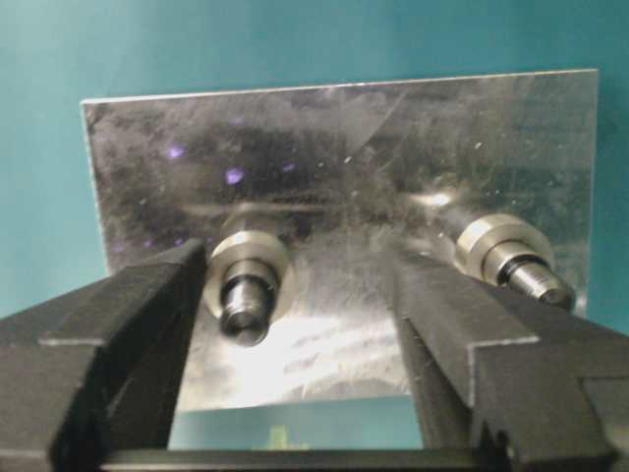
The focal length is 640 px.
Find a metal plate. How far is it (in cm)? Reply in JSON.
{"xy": [355, 162], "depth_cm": 18.8}
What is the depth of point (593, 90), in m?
0.19
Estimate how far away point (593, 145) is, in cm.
19.2
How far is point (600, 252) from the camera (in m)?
0.23
